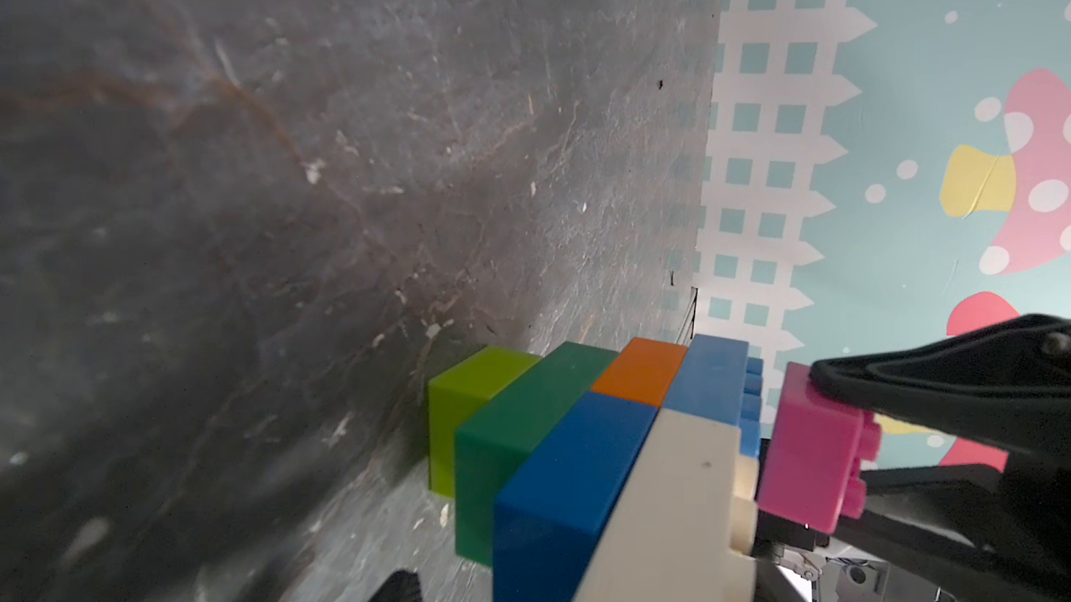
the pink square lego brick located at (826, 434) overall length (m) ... 0.034
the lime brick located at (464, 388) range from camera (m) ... 0.125
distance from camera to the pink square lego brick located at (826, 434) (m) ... 0.135
